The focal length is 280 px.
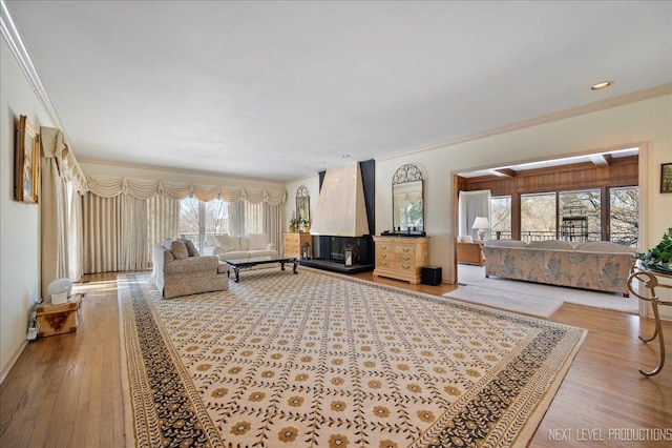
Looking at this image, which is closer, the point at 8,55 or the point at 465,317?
the point at 8,55

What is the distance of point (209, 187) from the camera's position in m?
8.07

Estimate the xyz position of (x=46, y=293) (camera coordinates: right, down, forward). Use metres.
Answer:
(-3.38, 0.82, 3.29)

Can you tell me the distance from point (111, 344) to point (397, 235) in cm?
488

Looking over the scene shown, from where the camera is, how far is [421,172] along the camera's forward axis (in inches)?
229

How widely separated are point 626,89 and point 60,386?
6.20m

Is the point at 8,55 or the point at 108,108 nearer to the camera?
the point at 8,55

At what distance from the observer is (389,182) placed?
6461 millimetres

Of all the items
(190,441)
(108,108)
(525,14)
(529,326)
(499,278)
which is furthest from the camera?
(499,278)

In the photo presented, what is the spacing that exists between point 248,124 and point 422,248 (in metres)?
3.87

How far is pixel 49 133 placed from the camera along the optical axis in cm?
328

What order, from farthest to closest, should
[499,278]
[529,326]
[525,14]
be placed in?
[499,278], [529,326], [525,14]

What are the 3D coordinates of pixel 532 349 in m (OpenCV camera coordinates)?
(1.81, 1.16, 2.59)

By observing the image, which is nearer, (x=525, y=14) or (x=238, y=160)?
(x=525, y=14)

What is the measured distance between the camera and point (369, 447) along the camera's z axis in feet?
4.77

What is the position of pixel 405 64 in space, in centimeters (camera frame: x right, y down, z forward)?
(68, -156, 275)

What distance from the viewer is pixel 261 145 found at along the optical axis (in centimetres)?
546

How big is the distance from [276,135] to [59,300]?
141 inches

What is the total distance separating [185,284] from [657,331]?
5458 mm

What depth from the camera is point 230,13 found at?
2.06 metres

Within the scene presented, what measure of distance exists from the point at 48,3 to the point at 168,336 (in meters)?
2.87

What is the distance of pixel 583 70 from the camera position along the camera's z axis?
2.89 m

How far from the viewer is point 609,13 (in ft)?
6.85
